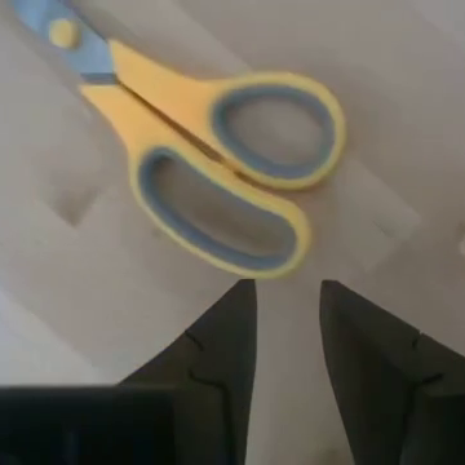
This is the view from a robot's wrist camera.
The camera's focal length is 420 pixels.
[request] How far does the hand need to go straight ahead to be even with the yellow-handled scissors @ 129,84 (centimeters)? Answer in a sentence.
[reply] Projected onto the approach axis, the distance from the fingertips to the yellow-handled scissors @ 129,84 comes to 6.5cm.
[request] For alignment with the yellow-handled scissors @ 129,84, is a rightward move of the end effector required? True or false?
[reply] False
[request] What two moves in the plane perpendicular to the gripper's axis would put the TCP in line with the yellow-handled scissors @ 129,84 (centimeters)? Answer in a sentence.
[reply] Aligning the claw with the yellow-handled scissors @ 129,84 in the gripper's own frame takes 5.6cm left and 5.3cm up.
